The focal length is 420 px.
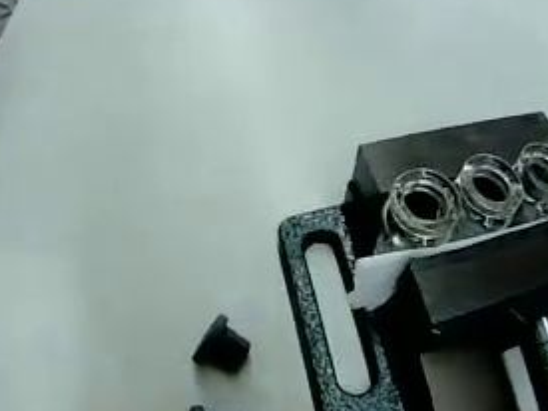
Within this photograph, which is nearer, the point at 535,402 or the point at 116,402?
the point at 535,402

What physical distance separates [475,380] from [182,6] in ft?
0.90

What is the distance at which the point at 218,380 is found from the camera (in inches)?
5.23

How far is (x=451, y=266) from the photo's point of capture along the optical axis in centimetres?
10.2

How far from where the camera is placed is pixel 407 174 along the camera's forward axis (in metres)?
0.12

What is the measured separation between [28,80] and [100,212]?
14.2cm

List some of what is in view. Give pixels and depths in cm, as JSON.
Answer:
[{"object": "black vise", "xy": [507, 312], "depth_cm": 9.9}]

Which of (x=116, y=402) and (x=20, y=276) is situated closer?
(x=116, y=402)

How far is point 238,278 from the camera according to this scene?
0.502ft

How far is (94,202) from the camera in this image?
0.585 feet

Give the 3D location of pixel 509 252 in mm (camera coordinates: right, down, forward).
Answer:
(65, 12, 102)

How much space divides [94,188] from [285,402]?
0.13m

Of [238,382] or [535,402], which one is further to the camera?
[238,382]

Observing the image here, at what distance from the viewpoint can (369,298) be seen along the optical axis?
113 mm

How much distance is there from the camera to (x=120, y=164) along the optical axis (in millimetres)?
189

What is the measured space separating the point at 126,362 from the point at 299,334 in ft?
0.20

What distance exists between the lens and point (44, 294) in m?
0.15

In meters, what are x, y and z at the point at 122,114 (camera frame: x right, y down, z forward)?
(-0.078, -0.048, 0.208)
